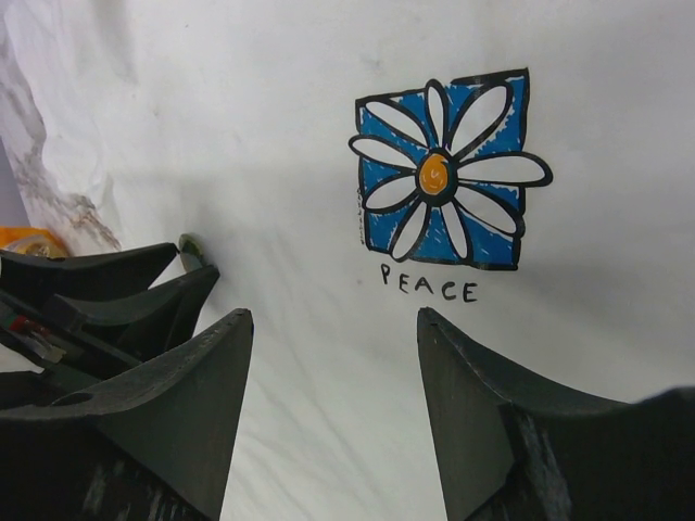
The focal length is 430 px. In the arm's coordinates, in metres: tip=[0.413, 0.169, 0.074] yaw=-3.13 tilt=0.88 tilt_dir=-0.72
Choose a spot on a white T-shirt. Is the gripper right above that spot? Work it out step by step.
White T-shirt: at (476, 160)
Spot straight below the gripper: (417, 277)
Error right in the image ≈ 0.024 m
Error up in the image ≈ 0.052 m
Image right, in the arm's axes = (cos(yaw), sin(yaw)) = (cos(-3.13), sin(-3.13)) = (-1.000, -0.012)
Image up, in the arm's axes = (-sin(yaw), cos(yaw)) = (0.012, -1.000)
Move = error right × image right + error up × image up = 0.024 × (-1.000, -0.012) + 0.052 × (0.012, -1.000) = (-0.023, -0.052) m
Target = tip + move = (0.413, 0.169) + (-0.023, -0.052) = (0.390, 0.117) m
Length of the move = √((-0.023)² + (-0.052)²) = 0.057 m
Lined up (within 0.02 m)? 0.057 ≥ 0.02, so no
